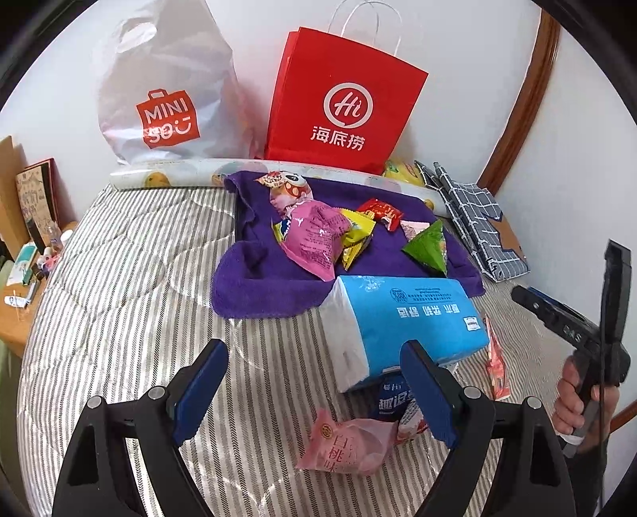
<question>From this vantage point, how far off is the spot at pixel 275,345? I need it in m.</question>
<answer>0.205 m</answer>
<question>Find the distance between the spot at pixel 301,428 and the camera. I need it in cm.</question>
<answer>16.1 cm</answer>
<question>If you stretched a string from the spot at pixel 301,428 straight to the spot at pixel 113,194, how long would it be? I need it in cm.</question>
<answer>40.8 cm</answer>
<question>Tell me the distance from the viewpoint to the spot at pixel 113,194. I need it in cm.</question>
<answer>27.2 cm</answer>
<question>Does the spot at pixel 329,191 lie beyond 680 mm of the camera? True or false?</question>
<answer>false</answer>
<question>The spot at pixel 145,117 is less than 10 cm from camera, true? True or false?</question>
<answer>false</answer>
